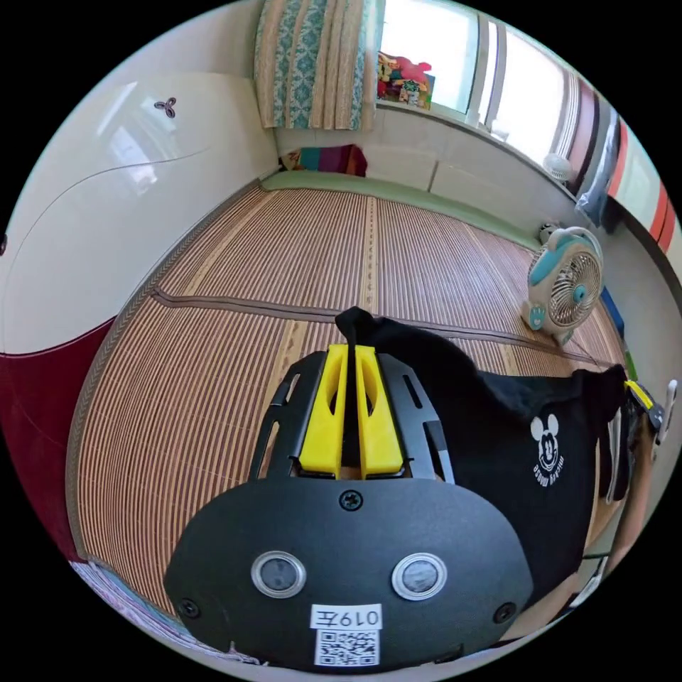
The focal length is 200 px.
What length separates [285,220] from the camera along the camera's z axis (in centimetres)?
51.0

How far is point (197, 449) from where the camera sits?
214 mm

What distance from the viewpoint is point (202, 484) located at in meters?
0.191

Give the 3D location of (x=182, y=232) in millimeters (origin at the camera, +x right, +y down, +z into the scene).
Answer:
(-446, -314, 385)

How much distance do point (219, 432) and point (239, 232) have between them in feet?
1.703

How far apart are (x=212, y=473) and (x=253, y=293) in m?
0.317

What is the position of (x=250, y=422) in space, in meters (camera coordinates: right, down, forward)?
(-0.130, 0.104, 0.248)

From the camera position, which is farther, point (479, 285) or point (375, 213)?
point (375, 213)

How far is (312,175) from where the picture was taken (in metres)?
0.762

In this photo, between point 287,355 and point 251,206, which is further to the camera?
point 251,206

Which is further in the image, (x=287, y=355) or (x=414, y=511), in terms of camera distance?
(x=287, y=355)

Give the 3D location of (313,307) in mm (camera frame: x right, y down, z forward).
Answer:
(-56, -72, 354)

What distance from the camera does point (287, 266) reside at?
0.406 m

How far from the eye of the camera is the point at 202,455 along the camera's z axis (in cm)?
21.3

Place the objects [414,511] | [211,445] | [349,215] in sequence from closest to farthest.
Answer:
1. [414,511]
2. [211,445]
3. [349,215]

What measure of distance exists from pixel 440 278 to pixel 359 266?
19.9 centimetres

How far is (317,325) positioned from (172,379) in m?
0.270

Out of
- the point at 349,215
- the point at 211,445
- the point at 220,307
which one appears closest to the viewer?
the point at 211,445

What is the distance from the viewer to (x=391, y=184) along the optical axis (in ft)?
2.606

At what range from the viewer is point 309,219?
521mm

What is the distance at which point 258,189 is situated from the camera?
2.100 feet

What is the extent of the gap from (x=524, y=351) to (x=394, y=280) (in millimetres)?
342

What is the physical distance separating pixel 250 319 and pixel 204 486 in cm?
27.9
